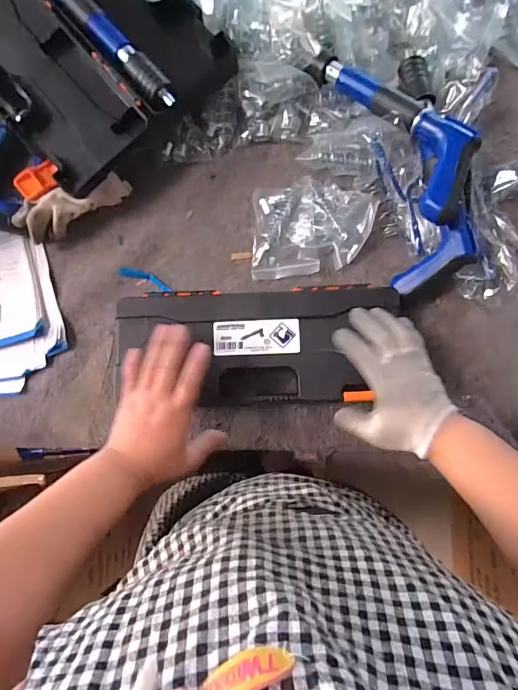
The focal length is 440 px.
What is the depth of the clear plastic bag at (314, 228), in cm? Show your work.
Edge pixels: (253, 228), (373, 228)
Physical size ≈ 15.8 cm
Size in the image = 373 - 253 = 120 px
Depth = focal length × physical size / size in the image = 440 × 15.8 / 120 = 57.9 cm
